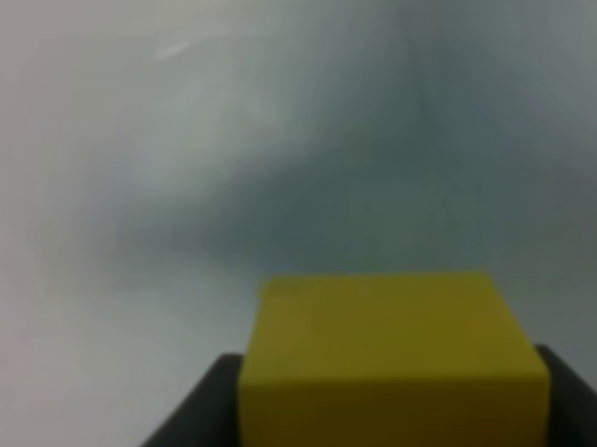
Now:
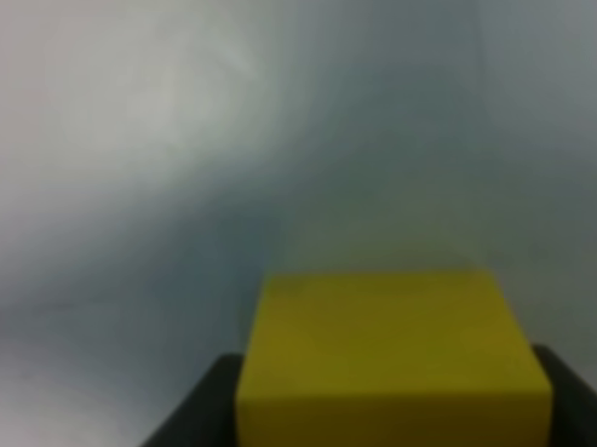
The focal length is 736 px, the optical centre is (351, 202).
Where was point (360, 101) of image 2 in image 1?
[344, 147]
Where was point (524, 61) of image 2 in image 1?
[456, 124]
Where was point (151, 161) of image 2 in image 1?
[200, 184]
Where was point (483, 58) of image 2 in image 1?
[428, 121]
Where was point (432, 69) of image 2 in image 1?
[394, 127]
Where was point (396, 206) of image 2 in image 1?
[368, 221]
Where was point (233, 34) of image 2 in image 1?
[260, 100]
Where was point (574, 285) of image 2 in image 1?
[494, 283]
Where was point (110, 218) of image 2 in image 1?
[169, 223]
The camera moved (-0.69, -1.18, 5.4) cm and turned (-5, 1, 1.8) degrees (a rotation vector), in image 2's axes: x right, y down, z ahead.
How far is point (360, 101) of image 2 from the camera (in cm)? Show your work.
In image 1: (344, 147)
Lens distortion: small
Without the rotation = (344, 147) rotated by (5, -1, -1.8) degrees = (328, 82)
Shift in x = 328 - 360 = -32 px
Pixels from centre = 328 - 351 = -23 px
Depth = (focal length × move right - pixels from centre × move ahead) / shift = (736 × (-0.69) - (-23) × 5.4) / (-32) = (-507.84 - (-124.2)) / (-32) = -383.64 / (-32) = 12.0 cm
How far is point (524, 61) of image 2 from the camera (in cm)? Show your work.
In image 1: (456, 124)
Lens distortion: small
Without the rotation = (456, 124) rotated by (5, -1, -1.8) degrees = (441, 55)
Shift in x = 441 - 524 = -83 px
Pixels from centre = 441 - 351 = 90 px
Depth = (focal length × move right - pixels from centre × move ahead) / shift = (736 × (-0.69) - 90 × 5.4) / (-83) = (-507.84 - 486) / (-83) = -993.84 / (-83) = 12.0 cm
